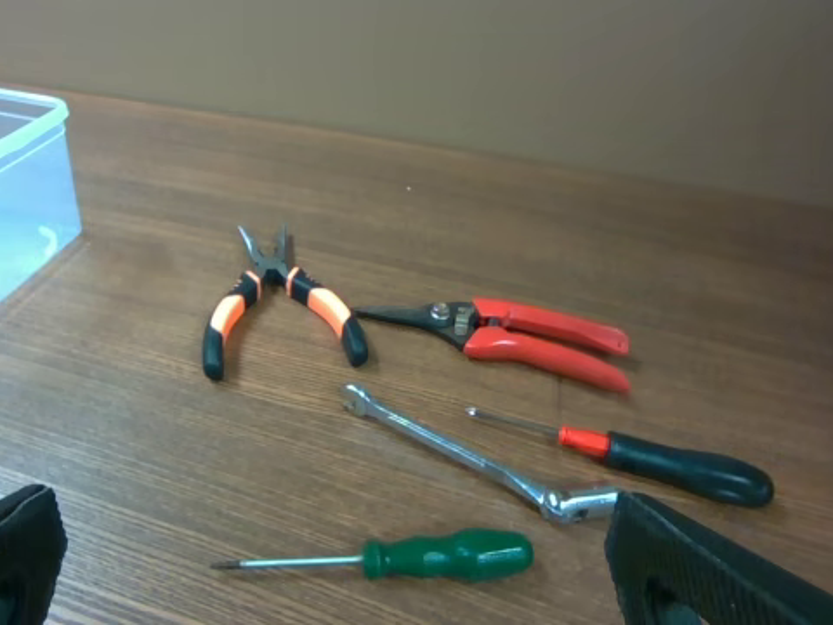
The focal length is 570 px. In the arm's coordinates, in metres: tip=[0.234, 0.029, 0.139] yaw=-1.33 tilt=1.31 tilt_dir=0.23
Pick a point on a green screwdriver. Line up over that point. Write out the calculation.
Green screwdriver: pixel (476, 554)
Spot straight below the gripper: below the image
Offset right in the image ≈ 0.068 m
Offset up in the image ≈ 0.067 m
Image right, in the arm's axes = (cos(yaw), sin(yaw)) = (cos(-1.33), sin(-1.33)) = (0.238, -0.971)
Image up, in the arm's axes = (-sin(yaw), cos(yaw)) = (0.971, 0.238)
Move = offset right × image right + offset up × image up = 0.068 × (0.238, -0.971) + 0.067 × (0.971, 0.238) = (0.081, -0.050) m
New position = tip + move = (0.234, 0.029) + (0.081, -0.050) = (0.315, -0.021) m
Length of the move = √(0.081² + (-0.050)²) = 0.095 m
Lined up before moving (within 0.02 m)? 0.095 ≥ 0.02, so no
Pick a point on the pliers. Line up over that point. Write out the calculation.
Pliers: pixel (472, 323)
Spot straight below the gripper: below the image
Offset right in the image ≈ 0.097 m
Offset up in the image ≈ 0.225 m
Image right, in the arm's axes = (cos(yaw), sin(yaw)) = (cos(-1.33), sin(-1.33)) = (0.238, -0.971)
Image up, in the arm's axes = (-sin(yaw), cos(yaw)) = (0.971, 0.238)
Move = offset right × image right + offset up × image up = 0.097 × (0.238, -0.971) + 0.225 × (0.971, 0.238) = (0.242, -0.041) m
New position = tip + move = (0.234, 0.029) + (0.242, -0.041) = (0.476, -0.012) m
Length of the move = √(0.242² + (-0.041)²) = 0.245 m
Lined up before moving (within 0.02 m)? 0.245 ≥ 0.02, so no
